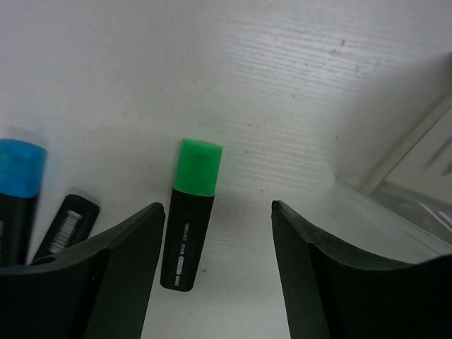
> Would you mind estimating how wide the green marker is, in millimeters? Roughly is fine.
26
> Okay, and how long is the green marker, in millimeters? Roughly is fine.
102
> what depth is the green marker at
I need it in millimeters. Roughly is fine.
181
